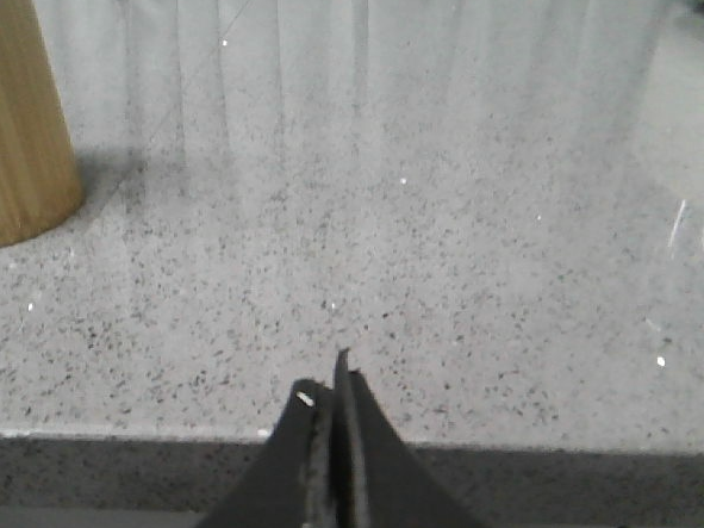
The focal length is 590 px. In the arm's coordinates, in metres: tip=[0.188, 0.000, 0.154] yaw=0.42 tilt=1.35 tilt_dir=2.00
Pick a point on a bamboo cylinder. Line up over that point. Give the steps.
Bamboo cylinder: pixel (11, 186)
Going straight down, the gripper lands: below the image
Error right in the image ≈ -0.135 m
Error up in the image ≈ 0.146 m
Image right, in the arm's axes = (cos(yaw), sin(yaw)) = (cos(0.42), sin(0.42)) = (0.913, 0.408)
Image up, in the arm's axes = (-sin(yaw), cos(yaw)) = (-0.408, 0.913)
Move = error right × image right + error up × image up = -0.135 × (0.913, 0.408) + 0.146 × (-0.408, 0.913) = (-0.183, 0.078) m
Goal = tip + move = (0.188, 0.000) + (-0.183, 0.078) = (0.005, 0.078) m
Distance to move = √((-0.183)² + 0.078²) = 0.199 m
Lined up already (within 0.02 m)? 0.199 ≥ 0.02, so no
